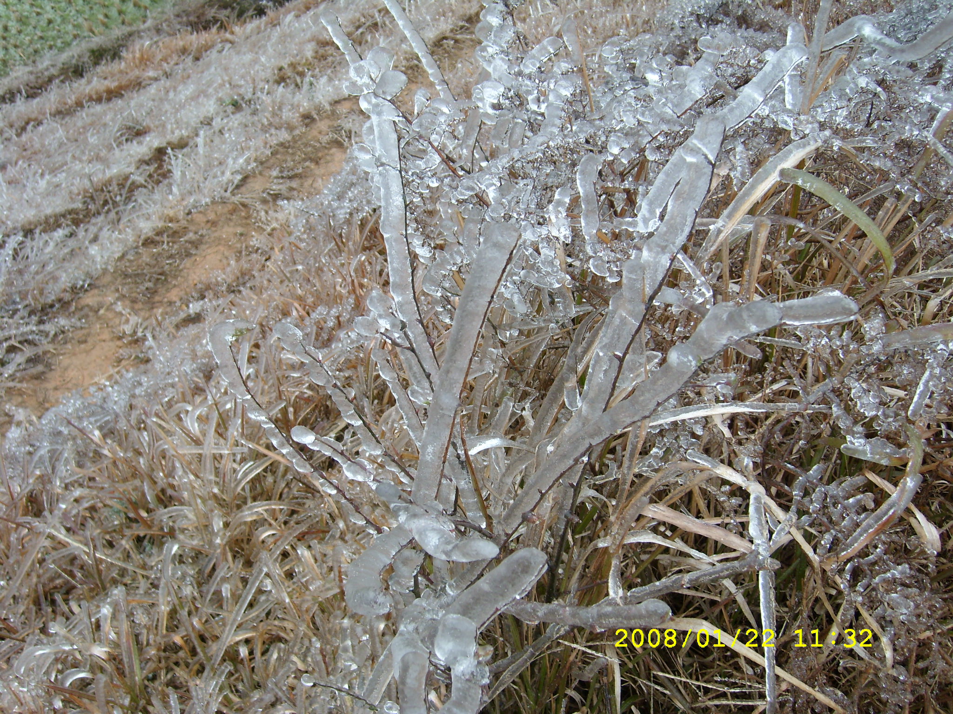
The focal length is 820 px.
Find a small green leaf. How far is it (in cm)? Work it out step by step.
Position in the image: (842, 208)
Endpoints: (781, 168), (895, 263)
Apparent size = sqrt((895 - 781)**2 + (263 - 168)**2) = 148 px
Real size ~ 13.0 cm
Depth = focal length * real size / apparent size = 820 * 13.0 / 148 = 72.0 cm
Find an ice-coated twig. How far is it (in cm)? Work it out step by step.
Position in the image: (396, 226)
Endpoints: (375, 96), (427, 372)
Apparent size = sqrt((427 - 375)**2 + (372 - 96)**2) = 281 px
Real size ~ 21.2 cm
Depth = focal length * real size / apparent size = 820 * 21.2 / 281 = 61.9 cm
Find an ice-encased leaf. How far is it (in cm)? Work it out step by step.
Position in the image: (593, 613)
Endpoints: (506, 609), (670, 615)
Apparent size = sqrt((670 - 506)**2 + (615 - 609)**2) = 164 px
Real size ~ 11.2 cm
Depth = focal length * real size / apparent size = 820 * 11.2 / 164 = 56.0 cm
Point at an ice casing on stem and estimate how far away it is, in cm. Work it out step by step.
Position in the image: (461, 354)
Endpoints: (418, 503), (501, 223)
Apparent size = sqrt((501 - 418)**2 + (503 - 223)**2) = 292 px
Real size ~ 19.1 cm
Depth = focal length * real size / apparent size = 820 * 19.1 / 292 = 53.6 cm
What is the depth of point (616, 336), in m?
0.570
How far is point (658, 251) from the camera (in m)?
0.530
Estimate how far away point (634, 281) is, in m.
0.545
